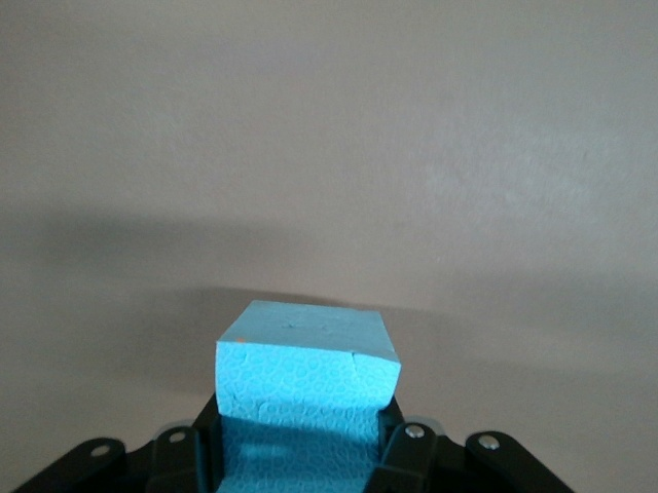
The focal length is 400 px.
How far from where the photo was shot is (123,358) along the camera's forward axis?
24.1 cm

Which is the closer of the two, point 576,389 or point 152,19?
point 152,19

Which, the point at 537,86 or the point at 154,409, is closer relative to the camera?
the point at 537,86

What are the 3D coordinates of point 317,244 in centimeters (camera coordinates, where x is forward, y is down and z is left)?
(23.3, -0.2, 0.8)

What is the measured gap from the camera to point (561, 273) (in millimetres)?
234

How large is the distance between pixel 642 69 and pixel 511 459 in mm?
236

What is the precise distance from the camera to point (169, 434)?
11.3 centimetres

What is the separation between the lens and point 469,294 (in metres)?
0.24

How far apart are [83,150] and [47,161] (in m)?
0.02

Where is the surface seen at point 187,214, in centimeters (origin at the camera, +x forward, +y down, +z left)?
(23.2, -2.0, 8.4)

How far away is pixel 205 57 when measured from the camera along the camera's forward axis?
0.22 meters

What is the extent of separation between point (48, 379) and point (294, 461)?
8.02 inches

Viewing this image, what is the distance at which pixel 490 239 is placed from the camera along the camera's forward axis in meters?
0.23

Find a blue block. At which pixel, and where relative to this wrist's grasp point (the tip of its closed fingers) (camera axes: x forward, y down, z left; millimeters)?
(305,370), offset (-45, -23, -3)

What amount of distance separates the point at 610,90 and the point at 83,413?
0.37 m

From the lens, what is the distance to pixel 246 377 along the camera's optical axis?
0.392 feet

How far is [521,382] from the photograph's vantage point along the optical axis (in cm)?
24.1
